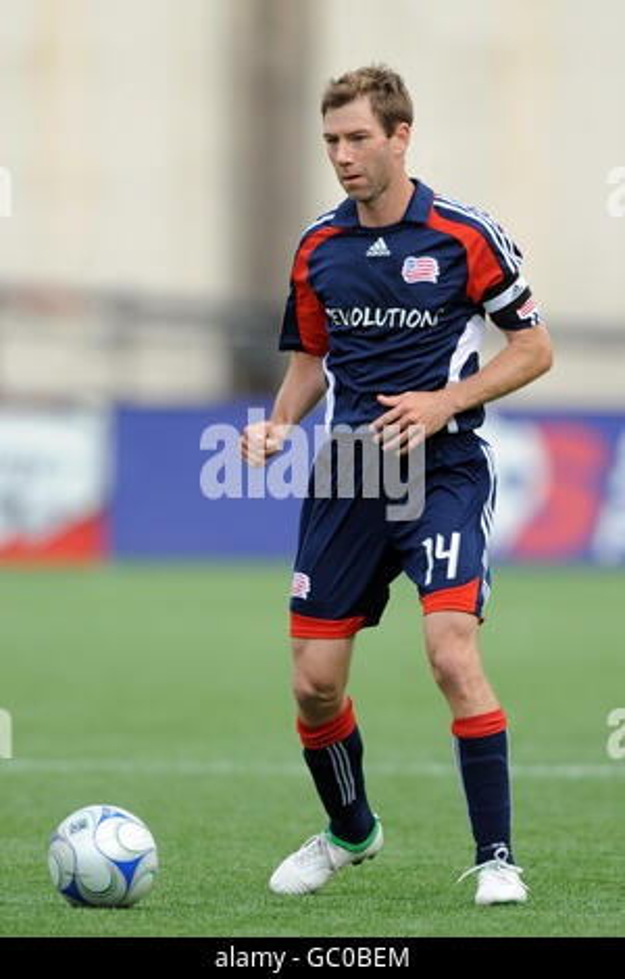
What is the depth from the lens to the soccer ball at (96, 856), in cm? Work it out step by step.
Opposite edges: (47, 855), (158, 855)
Physical size across the view ≈ 28.8 cm
Size in pixels = 158 - 47 = 111 px
Focal length ≈ 4000 px
Distance = focal length · physical size / size in pixels = 4000 · 28.8 / 111 = 1037.8 cm
